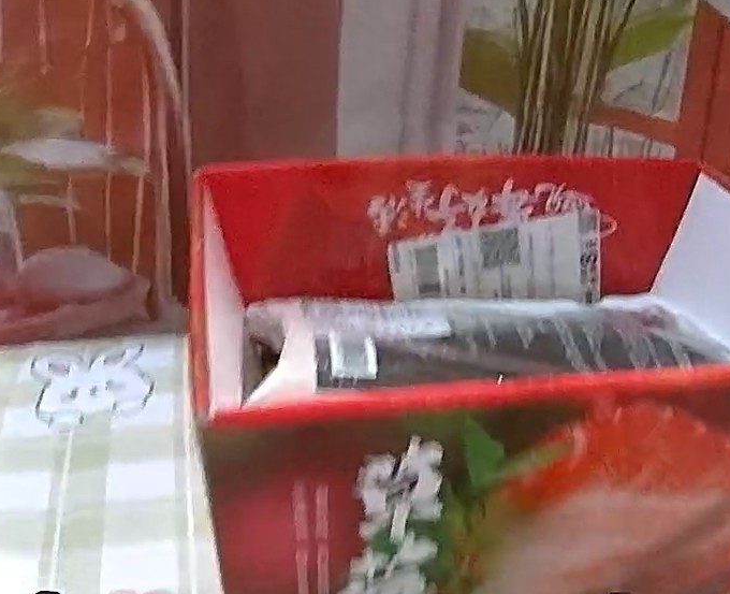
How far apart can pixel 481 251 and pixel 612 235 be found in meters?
0.086

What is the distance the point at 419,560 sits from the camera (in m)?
0.263

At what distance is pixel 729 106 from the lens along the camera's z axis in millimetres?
603

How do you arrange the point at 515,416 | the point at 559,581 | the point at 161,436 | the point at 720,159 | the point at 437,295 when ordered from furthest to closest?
the point at 720,159
the point at 437,295
the point at 161,436
the point at 559,581
the point at 515,416

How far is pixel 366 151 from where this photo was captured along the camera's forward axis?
1.996ft

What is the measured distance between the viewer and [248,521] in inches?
9.56

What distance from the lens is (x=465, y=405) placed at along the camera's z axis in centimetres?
23.6

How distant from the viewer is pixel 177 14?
0.510m

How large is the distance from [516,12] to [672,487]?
0.411 meters

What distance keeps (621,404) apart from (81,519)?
0.258 meters

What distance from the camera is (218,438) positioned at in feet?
0.744

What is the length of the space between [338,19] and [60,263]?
0.271 m

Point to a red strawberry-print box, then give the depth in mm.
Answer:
[560, 478], 256 mm

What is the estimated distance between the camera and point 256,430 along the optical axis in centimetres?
22.8

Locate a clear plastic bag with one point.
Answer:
[483,344]

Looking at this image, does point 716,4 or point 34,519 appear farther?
point 716,4

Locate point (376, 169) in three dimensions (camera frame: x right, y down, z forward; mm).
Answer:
(6, -70, 434)

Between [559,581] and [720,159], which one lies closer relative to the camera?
[559,581]

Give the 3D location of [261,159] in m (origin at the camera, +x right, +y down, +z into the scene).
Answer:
(-0.075, -0.103, 0.585)
